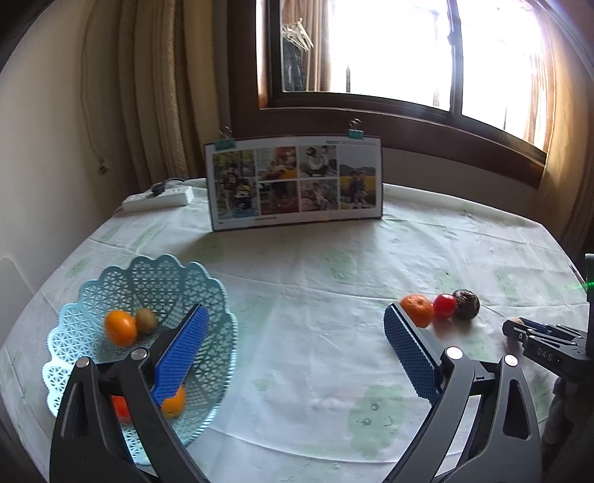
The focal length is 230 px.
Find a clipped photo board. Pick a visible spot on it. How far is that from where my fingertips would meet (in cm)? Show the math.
Where the fingertips would meet: at (294, 303), depth ≈ 13.1 cm
Clipped photo board: at (295, 182), depth ≈ 35.1 cm
Ahead = object depth - fingertip depth = 35.1 - 13.1 = 22.0 cm
Right of the fingertips ≈ 0.2 cm
Down from the fingertips ≈ -13.1 cm
Total distance = √(ahead² + right² + down²) = √(22.0² + 0.2² + (-13.1)²) = 25.6 cm
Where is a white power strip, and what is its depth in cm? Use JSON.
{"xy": [160, 197], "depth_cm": 43.3}
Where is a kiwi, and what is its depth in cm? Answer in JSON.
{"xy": [146, 320], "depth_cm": 18.6}
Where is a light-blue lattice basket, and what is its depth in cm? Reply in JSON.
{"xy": [149, 268], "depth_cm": 21.6}
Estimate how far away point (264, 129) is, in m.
0.72
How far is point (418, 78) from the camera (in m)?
0.61
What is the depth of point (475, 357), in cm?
15.9
